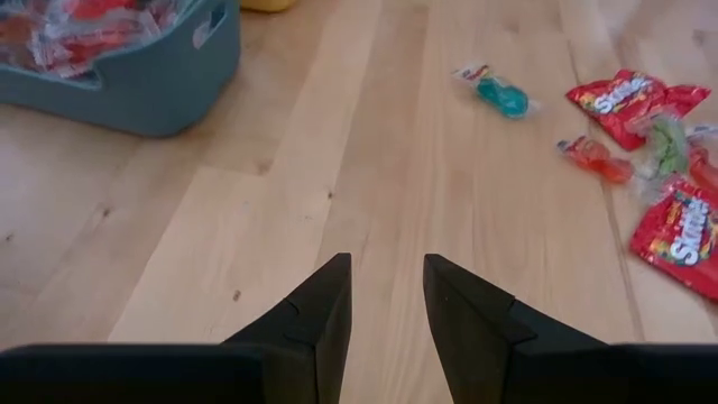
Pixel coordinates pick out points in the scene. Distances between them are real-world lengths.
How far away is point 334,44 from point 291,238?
0.662 feet

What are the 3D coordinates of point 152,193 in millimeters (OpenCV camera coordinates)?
(-136, -8, 233)

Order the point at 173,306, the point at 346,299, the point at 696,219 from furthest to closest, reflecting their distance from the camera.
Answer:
the point at 696,219, the point at 173,306, the point at 346,299

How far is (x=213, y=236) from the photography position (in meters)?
0.22

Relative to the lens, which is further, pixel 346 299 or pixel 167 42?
pixel 167 42

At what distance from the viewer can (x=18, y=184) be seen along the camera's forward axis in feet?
0.75

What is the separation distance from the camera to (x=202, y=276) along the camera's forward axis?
0.21m

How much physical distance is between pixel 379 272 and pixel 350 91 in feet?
0.52

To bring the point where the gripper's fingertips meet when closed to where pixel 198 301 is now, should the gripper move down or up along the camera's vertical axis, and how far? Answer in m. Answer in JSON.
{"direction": "down", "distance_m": 0.034}

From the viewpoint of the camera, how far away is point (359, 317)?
20.1 centimetres

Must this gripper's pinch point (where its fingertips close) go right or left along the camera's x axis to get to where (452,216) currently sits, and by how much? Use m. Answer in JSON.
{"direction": "right", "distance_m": 0.050}

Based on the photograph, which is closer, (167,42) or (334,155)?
(167,42)

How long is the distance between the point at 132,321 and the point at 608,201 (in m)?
0.31

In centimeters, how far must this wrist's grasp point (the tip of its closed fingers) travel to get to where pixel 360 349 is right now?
10.0

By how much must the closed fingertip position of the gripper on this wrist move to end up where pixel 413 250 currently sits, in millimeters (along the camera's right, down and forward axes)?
(22, 9, 115)

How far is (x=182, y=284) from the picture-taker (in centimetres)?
20.3

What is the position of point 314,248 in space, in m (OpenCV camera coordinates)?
(-0.029, 0.026, 0.221)

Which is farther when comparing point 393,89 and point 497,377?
point 393,89

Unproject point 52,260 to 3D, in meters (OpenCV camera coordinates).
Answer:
(-0.177, 0.032, 0.205)

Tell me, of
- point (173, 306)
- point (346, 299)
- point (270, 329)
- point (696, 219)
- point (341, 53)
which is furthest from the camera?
point (341, 53)

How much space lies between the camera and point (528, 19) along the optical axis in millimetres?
379

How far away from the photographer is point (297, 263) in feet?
0.70

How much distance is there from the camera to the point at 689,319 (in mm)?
213

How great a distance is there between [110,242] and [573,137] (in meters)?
0.34

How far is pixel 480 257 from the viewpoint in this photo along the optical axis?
0.740 feet

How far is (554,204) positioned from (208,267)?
0.23 meters

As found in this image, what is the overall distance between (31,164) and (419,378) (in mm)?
279
